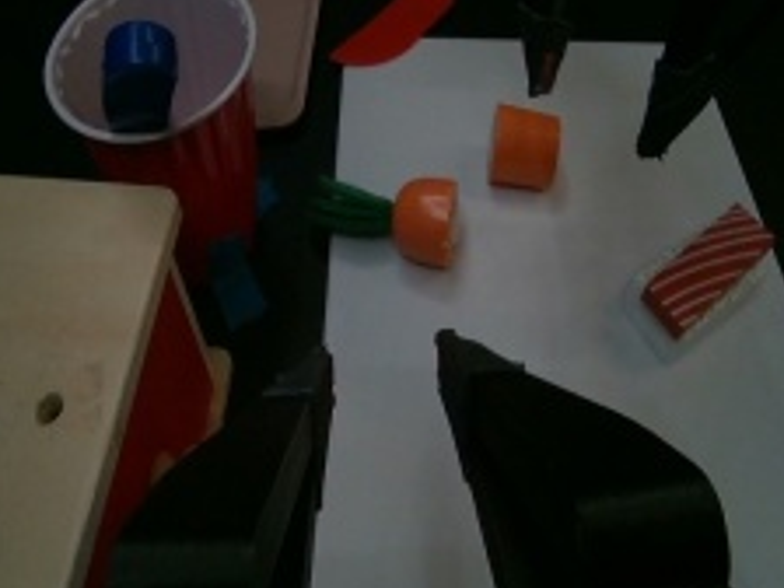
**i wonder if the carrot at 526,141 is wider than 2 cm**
yep

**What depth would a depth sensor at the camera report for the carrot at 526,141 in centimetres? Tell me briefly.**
Looks like 33.3 cm.

